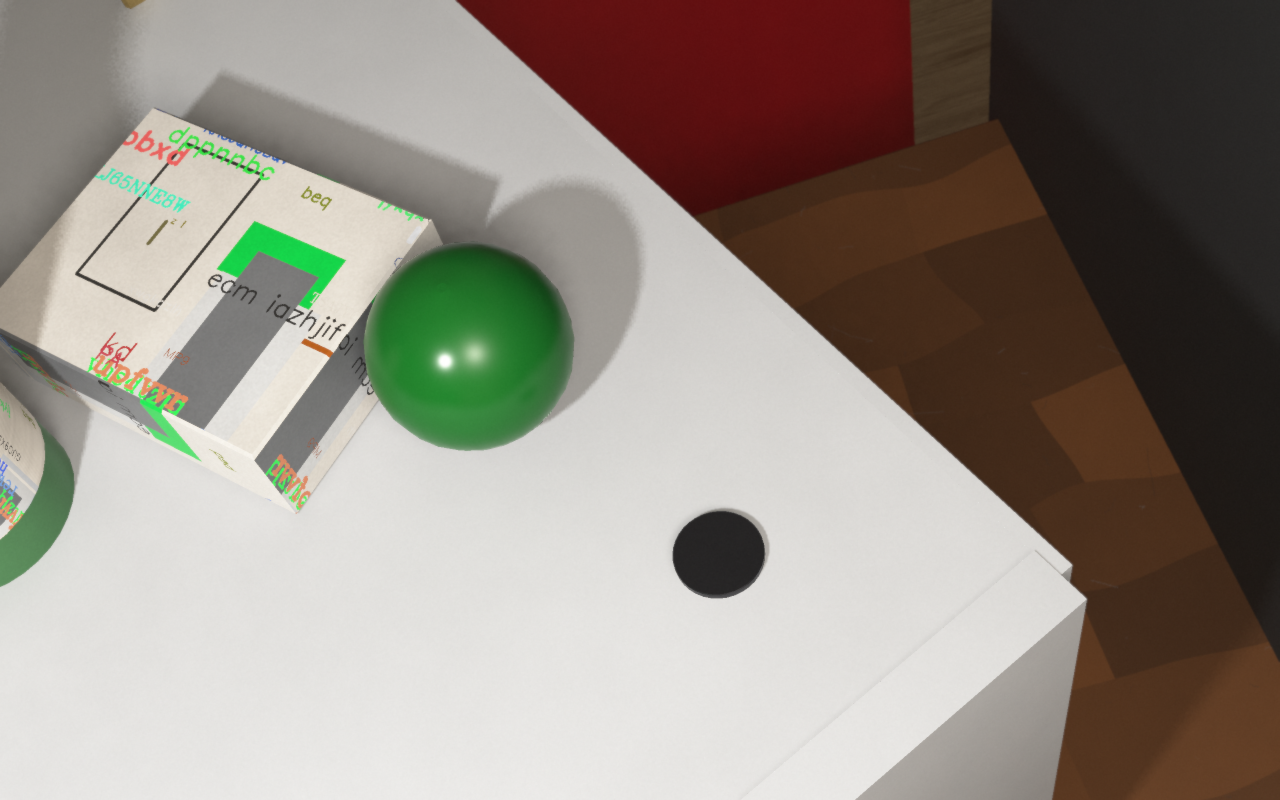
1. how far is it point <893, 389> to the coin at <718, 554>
Approximately 39.1 centimetres.
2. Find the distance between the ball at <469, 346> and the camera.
Approximately 33.8 centimetres.
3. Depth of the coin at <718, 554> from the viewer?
Approximately 34.9 centimetres.
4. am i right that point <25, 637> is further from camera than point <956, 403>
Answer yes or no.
No.
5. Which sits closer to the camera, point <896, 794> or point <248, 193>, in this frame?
Point <896, 794>.
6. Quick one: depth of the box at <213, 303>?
Approximately 37.3 centimetres.
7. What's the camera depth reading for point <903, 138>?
Approximately 109.1 centimetres.
